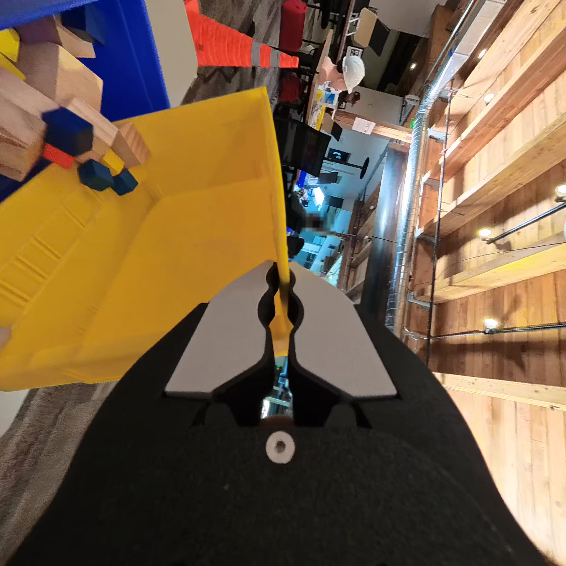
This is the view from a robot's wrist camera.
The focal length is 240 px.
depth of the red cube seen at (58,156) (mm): 215
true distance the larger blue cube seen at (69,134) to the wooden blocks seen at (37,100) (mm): 38
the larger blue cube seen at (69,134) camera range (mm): 205
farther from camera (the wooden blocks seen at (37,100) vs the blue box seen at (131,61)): blue box
